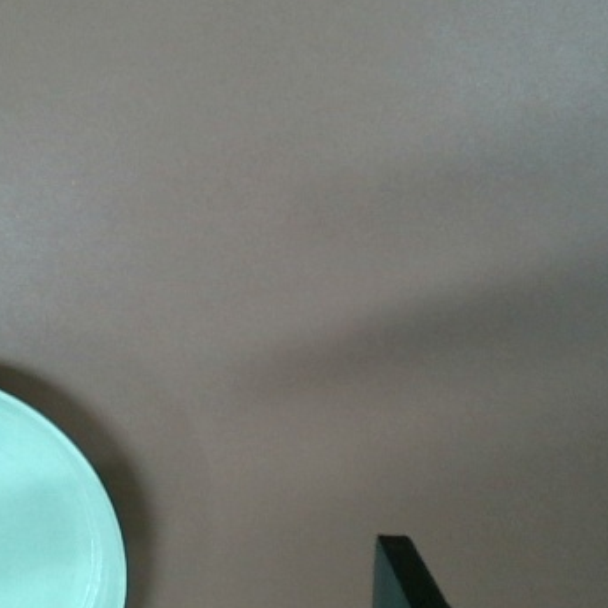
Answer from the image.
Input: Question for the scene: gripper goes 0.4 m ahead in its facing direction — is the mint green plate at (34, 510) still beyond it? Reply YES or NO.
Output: NO
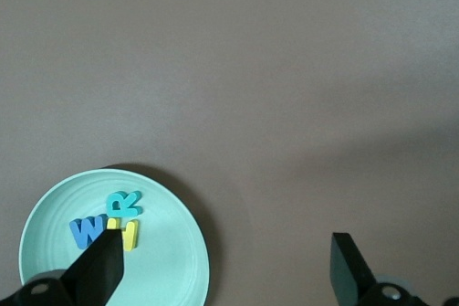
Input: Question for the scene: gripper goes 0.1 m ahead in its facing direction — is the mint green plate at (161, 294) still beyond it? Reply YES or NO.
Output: YES
